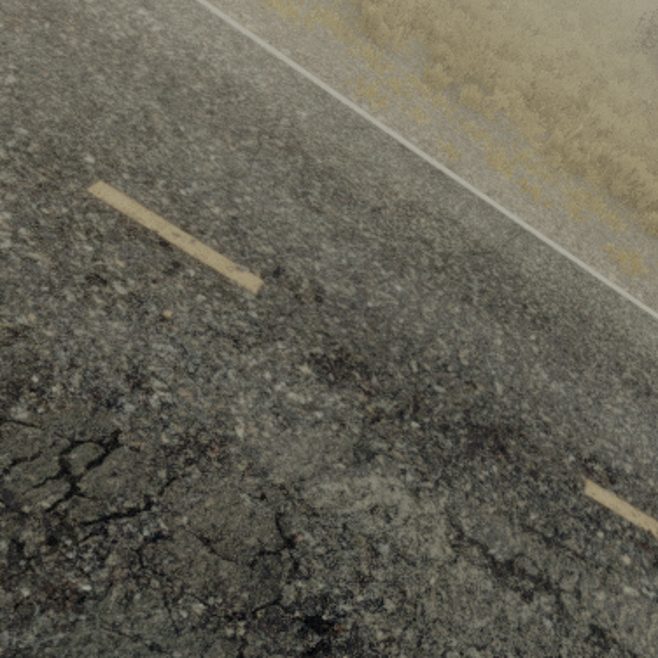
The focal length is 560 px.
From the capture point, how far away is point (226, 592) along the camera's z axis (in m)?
3.40

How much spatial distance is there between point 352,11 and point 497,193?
3.92 metres

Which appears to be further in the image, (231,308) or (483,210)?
(483,210)

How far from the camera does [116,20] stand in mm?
6431

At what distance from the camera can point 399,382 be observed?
190 inches

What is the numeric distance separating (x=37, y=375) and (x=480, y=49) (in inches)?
340

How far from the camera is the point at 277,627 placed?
336cm

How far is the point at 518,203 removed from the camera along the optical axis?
798 cm

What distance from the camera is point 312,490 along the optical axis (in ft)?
13.0

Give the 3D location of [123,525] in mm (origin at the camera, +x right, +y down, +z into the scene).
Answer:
(-1216, 1205, 3448)

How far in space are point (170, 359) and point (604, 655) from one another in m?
4.03

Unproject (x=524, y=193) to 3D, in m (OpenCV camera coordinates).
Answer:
(2.94, -1.98, 8.28)

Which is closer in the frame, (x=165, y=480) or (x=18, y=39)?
(x=165, y=480)

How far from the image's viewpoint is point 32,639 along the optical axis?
2993 millimetres

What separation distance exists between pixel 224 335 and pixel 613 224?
7.21 meters

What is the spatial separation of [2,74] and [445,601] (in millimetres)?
5538

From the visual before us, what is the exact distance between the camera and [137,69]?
19.9ft

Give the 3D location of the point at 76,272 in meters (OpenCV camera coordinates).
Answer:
(-1.78, -0.37, 4.37)

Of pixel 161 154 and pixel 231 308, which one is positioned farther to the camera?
pixel 161 154

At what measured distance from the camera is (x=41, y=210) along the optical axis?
458 centimetres

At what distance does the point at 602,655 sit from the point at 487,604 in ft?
3.59

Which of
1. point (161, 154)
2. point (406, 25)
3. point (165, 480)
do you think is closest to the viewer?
point (165, 480)

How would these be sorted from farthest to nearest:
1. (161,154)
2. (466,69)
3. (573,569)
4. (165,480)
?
(466,69), (161,154), (573,569), (165,480)
